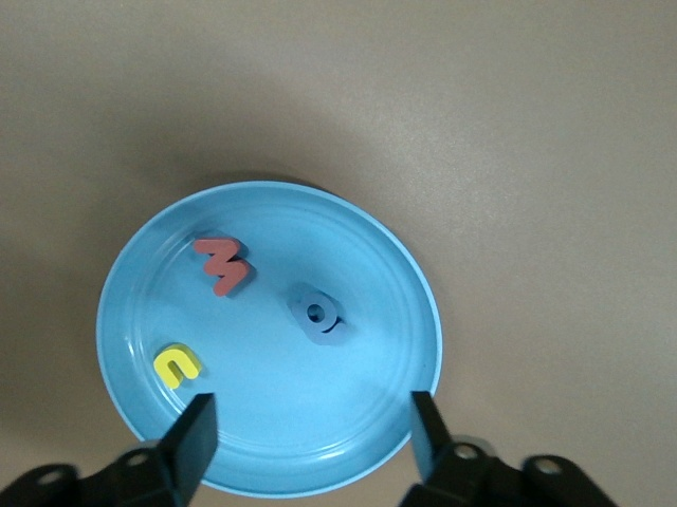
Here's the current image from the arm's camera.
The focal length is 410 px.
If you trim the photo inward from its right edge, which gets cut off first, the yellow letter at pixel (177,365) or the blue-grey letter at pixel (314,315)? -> The blue-grey letter
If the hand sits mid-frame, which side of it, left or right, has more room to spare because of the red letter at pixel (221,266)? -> Right
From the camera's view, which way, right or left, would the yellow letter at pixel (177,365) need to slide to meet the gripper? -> Right
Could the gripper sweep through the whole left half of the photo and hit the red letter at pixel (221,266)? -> Yes
